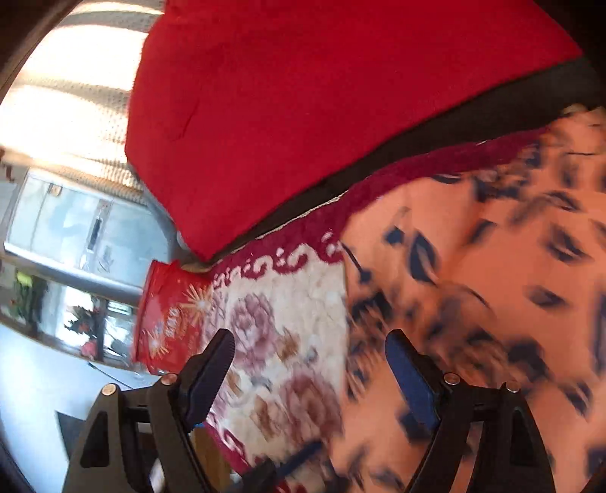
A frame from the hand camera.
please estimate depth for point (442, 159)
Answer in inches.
7.2 inches.
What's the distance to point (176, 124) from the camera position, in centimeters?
35.4 centimeters.
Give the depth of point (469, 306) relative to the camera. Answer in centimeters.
8.9 centimeters.
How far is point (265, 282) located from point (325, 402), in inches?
8.3 inches.
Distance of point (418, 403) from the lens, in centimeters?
7.0 centimeters.
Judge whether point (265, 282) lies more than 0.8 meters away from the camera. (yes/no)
No.
